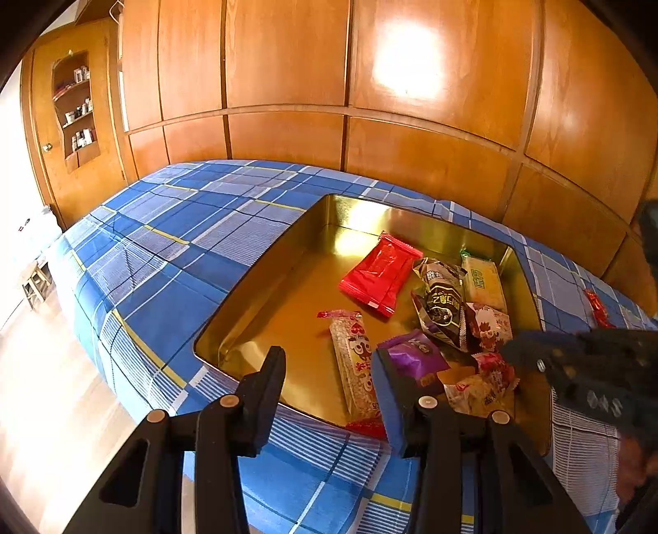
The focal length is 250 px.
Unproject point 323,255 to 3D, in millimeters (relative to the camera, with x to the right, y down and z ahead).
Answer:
(-5, -39, 320)

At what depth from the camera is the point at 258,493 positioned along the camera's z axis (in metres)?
0.14

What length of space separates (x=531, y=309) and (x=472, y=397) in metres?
0.14

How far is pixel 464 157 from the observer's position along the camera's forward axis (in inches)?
16.60

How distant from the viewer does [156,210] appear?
432 mm

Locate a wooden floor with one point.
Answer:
(49,370)

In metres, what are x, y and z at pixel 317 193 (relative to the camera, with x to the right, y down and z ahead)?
(-0.018, -0.178, 0.462)

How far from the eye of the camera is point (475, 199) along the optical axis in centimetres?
46.7

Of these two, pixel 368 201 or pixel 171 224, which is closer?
pixel 368 201

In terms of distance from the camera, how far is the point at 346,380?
6.99 inches

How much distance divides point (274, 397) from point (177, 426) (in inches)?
1.60

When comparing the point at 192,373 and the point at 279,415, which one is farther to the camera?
the point at 192,373

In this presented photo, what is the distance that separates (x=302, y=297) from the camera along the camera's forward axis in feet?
0.88

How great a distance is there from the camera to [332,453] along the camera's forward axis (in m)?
0.16

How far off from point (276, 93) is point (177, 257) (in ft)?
1.59

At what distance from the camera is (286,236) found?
26.5 cm

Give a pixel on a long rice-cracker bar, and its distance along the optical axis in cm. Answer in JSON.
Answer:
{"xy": [354, 357], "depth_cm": 18.5}

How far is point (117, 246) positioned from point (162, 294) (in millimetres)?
213

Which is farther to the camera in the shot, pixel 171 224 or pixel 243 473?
pixel 171 224

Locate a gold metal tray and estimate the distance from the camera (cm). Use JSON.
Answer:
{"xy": [263, 312], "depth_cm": 24.8}
